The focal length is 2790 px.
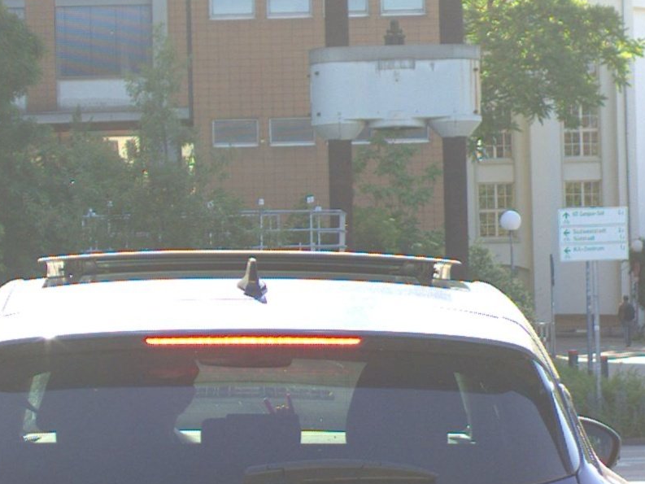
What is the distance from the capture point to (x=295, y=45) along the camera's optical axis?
79721mm

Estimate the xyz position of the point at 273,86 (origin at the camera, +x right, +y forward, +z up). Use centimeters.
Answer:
(-138, 7974, 440)

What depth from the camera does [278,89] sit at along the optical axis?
79698 millimetres

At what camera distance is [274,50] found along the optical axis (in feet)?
262

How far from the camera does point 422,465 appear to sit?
4.94 meters

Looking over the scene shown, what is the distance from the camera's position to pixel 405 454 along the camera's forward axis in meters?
4.91

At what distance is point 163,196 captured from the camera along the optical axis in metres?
41.2

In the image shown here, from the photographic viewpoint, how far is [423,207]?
6684 centimetres

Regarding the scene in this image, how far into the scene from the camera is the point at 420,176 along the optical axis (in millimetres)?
68960

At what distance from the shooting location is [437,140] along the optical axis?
67.2m
